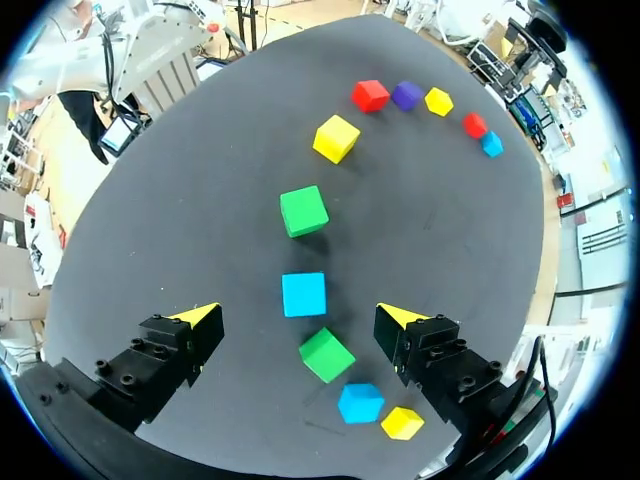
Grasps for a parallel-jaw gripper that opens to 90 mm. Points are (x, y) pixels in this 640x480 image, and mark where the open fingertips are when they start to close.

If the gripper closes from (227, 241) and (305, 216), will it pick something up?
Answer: No

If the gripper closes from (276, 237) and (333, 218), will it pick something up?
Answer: Yes

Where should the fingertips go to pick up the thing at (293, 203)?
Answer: [[271, 224], [329, 208]]

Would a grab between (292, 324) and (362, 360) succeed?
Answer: Yes

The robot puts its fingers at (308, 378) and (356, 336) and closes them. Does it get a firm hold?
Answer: Yes

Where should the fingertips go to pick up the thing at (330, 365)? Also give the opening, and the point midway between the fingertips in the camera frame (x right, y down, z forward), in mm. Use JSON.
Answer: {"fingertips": [[300, 370], [346, 330]], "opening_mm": 53, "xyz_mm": [15, 101, 159]}

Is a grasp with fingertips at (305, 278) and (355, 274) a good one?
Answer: No

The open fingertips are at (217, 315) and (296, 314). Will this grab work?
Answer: No

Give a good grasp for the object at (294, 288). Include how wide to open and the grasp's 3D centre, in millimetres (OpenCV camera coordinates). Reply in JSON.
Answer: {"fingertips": [[268, 291], [332, 290]], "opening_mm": 52, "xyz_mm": [-4, 48, 166]}

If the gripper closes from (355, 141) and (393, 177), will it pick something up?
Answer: No

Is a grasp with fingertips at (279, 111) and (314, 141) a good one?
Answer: No

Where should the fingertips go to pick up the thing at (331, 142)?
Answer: [[312, 129], [355, 160]]

